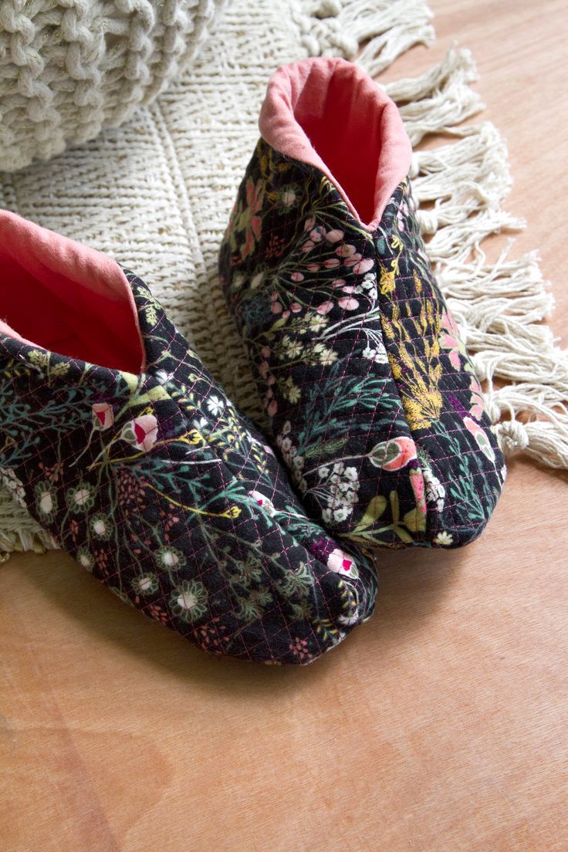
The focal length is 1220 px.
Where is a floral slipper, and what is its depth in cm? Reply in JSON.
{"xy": [356, 320], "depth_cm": 54.3}
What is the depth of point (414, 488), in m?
0.518
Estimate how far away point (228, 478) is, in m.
0.523
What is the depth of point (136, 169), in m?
0.654
